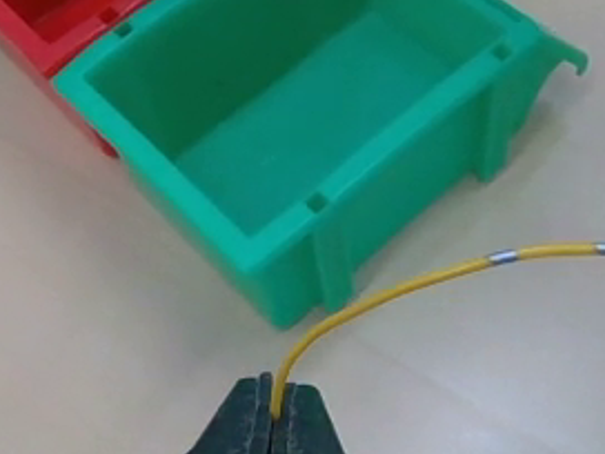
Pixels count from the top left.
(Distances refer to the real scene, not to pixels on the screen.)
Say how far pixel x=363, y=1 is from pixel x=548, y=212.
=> Roughly 13.7 centimetres in a straight line.
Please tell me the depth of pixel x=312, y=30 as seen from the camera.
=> That's 41.2 centimetres.
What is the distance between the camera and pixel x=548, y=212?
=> Estimated at 36.9 centimetres.
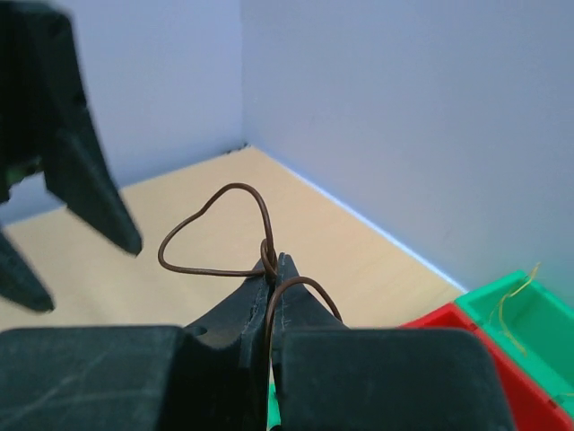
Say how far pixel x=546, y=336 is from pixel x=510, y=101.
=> Roughly 27.9 centimetres in a straight line.
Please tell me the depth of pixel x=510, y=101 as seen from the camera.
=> That's 37.9 centimetres.
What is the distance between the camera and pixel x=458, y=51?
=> Estimated at 39.9 centimetres.
